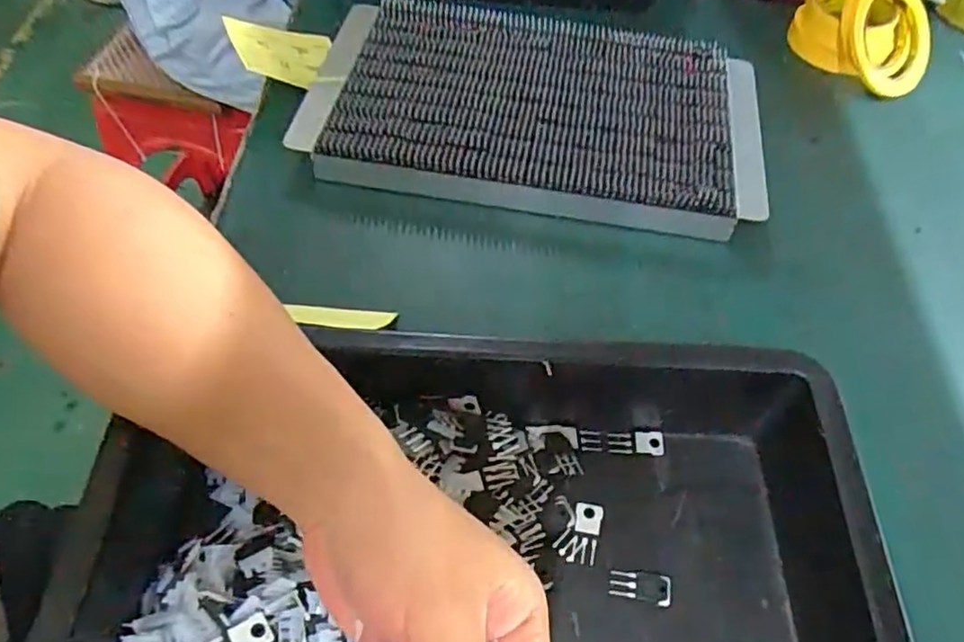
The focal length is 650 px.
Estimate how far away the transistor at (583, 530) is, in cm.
36.6
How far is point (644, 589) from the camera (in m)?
0.35
